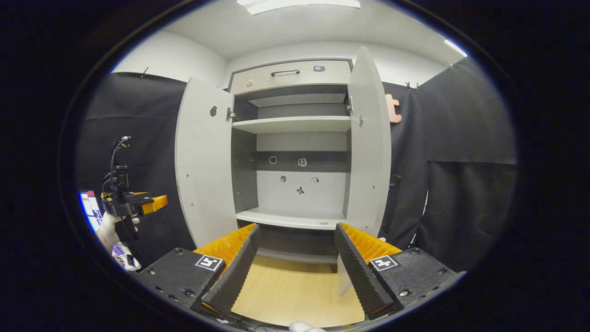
The 3D distance between the shoe cabinet seen at (295,152) and pixel (215,103) comes to 53.6 centimeters.
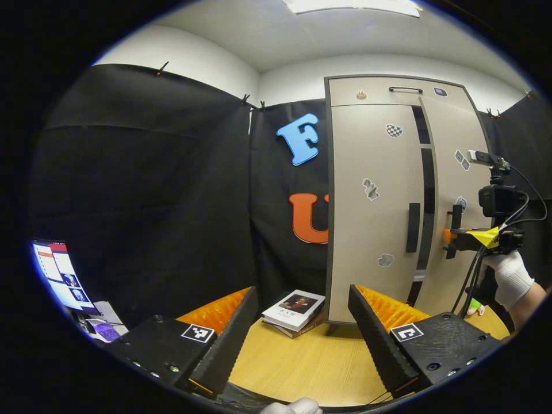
The 3D distance between pixel (306,280) and pixel (413,194) comes to 85.1 centimeters.
